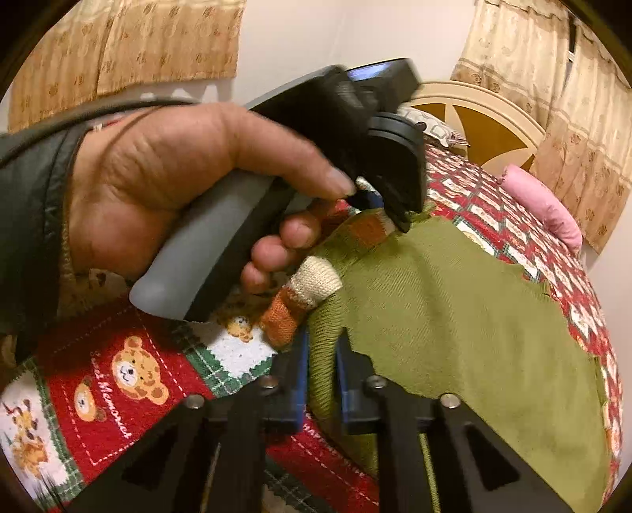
How far does the camera sit from pixel [213, 93] in mm?
=> 1208
I'd like the distance from the camera to pixel [163, 163]. I need it in mm.
=> 52
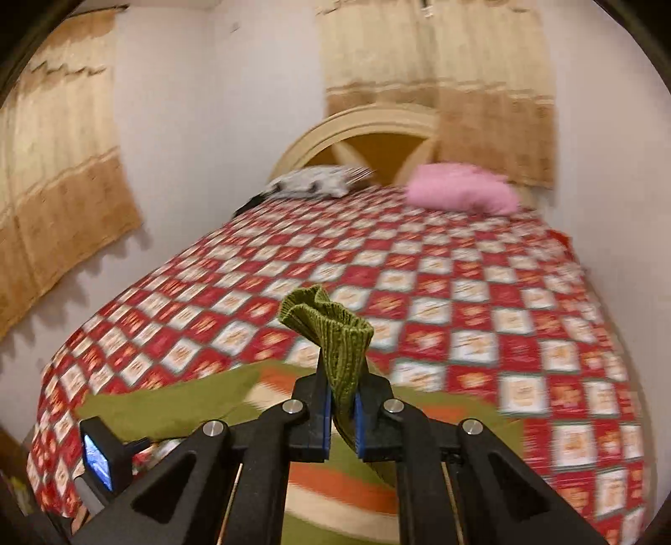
How far does the camera sit from pixel [537, 190] in mm?
=> 1165
I'd like the distance from the camera to pixel [146, 247]. I need it in mm.
=> 1510
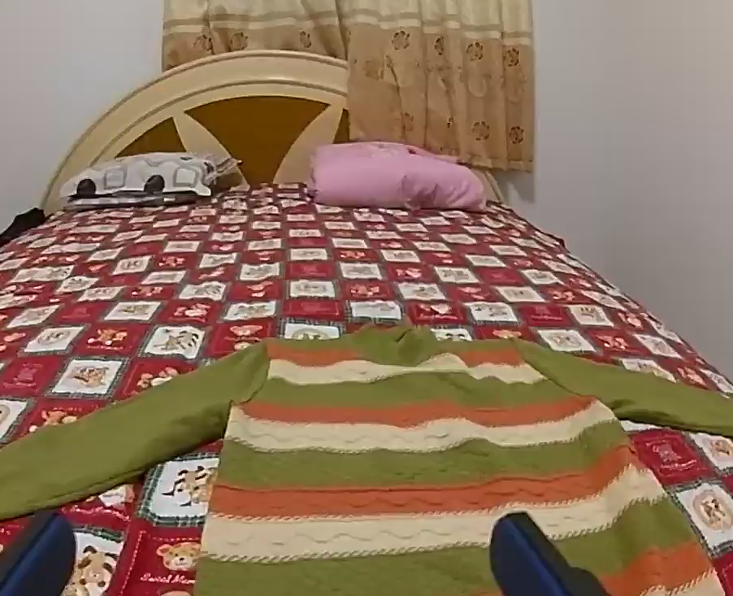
How far does the camera sit from pixel [124, 481] in mm?
=> 327
I'd like the distance from the camera to pixel [642, 105]. I need it in mm.
=> 1293
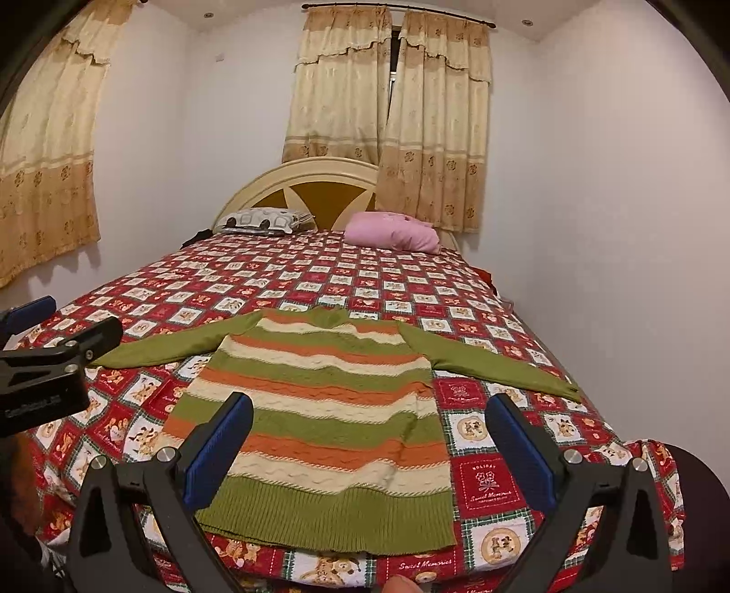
How far does the camera sit from pixel [462, 450] in mm?
=> 314
I'd like the distance from the camera to pixel [315, 143]. I need it in mm.
=> 1524
